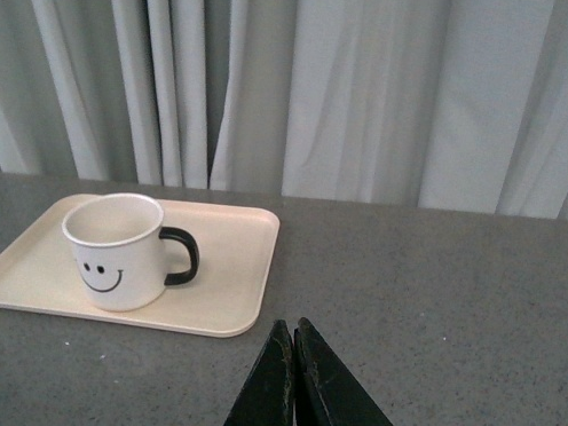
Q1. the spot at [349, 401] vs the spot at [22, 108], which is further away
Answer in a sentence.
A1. My answer is the spot at [22, 108].

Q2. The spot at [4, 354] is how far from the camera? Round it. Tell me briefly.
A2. Close to 39 centimeters.

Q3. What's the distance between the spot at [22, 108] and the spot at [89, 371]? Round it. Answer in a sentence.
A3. The distance is about 47 centimeters.

